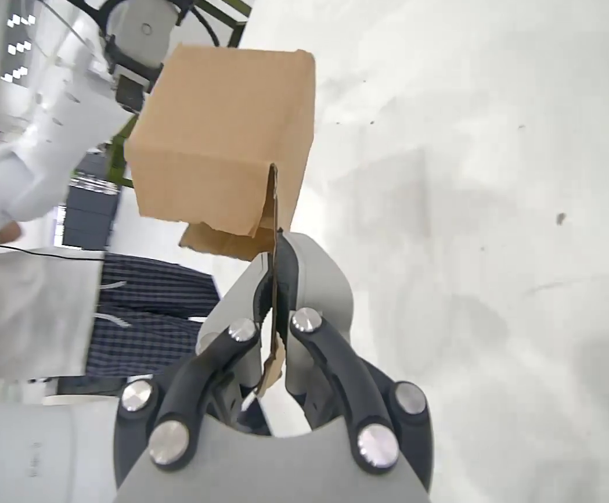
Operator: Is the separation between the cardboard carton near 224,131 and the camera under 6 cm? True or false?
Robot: False.
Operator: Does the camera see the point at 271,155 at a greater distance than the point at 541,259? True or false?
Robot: False.
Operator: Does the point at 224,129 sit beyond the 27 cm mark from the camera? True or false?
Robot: False.
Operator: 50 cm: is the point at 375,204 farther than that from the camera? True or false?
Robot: False.
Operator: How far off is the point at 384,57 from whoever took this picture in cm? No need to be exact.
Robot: Approx. 26 cm.
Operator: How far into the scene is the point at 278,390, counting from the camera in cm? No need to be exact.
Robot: Approx. 33 cm.
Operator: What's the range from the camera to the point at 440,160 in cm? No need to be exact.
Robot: Approx. 21 cm.
